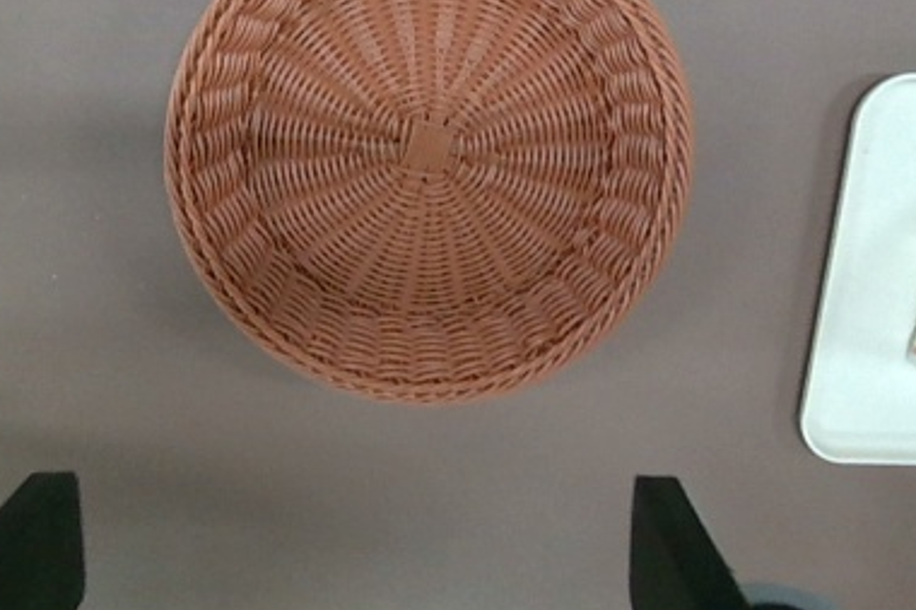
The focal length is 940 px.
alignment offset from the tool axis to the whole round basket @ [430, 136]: right: 1.3 cm, then up: 1.9 cm
